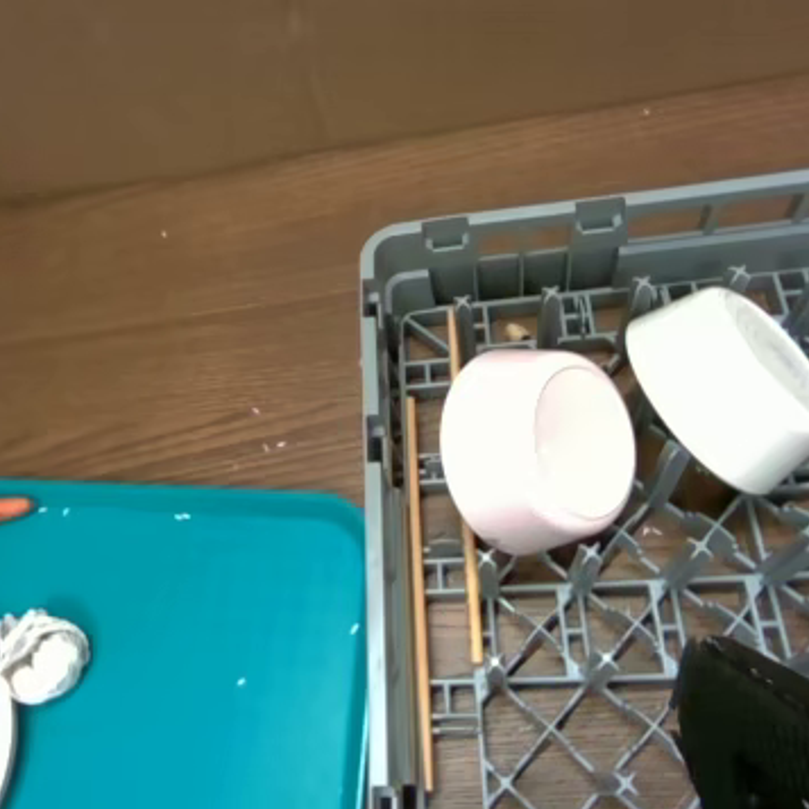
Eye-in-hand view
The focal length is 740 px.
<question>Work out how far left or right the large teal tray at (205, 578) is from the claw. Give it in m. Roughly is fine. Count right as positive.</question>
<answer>-0.09</answer>
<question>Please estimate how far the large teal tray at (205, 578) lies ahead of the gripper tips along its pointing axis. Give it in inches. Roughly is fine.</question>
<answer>13</answer>
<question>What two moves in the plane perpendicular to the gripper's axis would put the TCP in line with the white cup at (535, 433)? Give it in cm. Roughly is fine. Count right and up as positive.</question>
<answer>(+10, -9)</answer>
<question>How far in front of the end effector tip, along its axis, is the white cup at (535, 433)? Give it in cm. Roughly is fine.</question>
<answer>26</answer>
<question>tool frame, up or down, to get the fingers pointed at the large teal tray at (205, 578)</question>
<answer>down</answer>
